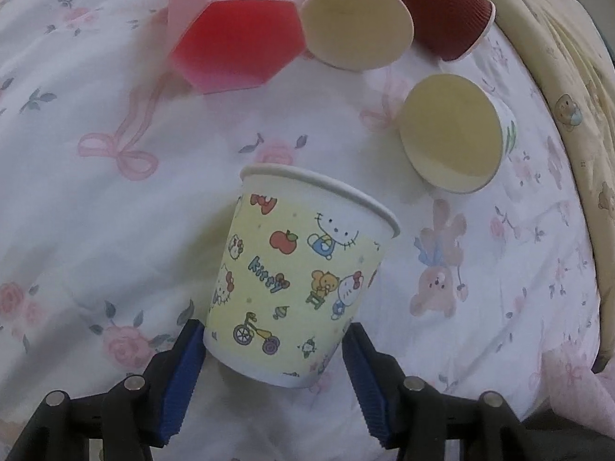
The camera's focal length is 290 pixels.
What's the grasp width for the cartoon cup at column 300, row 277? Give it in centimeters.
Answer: Around 5.3 centimeters, I'd say.
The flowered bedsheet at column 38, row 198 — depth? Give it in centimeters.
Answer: Estimated at 10.7 centimeters.
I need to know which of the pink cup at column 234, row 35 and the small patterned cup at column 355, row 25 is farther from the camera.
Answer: The small patterned cup.
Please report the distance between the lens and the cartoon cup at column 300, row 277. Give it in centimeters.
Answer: Estimated at 8.9 centimeters.
